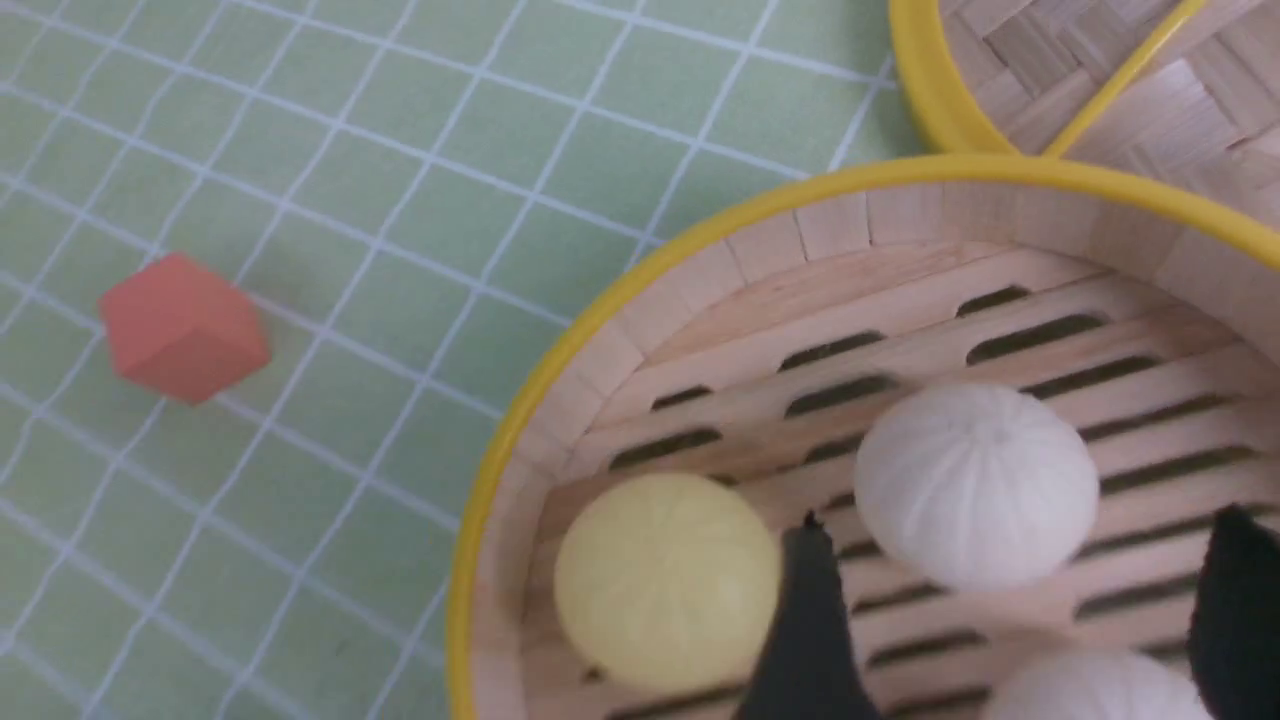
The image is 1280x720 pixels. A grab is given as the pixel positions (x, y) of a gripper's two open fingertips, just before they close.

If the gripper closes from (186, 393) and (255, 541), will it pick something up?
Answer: No

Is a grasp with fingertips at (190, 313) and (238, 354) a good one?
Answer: No

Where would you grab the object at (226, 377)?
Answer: [[134, 391], [280, 297]]

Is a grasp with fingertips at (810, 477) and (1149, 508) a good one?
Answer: Yes

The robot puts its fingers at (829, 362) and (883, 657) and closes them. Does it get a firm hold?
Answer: No

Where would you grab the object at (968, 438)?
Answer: [[819, 447], [1140, 536]]

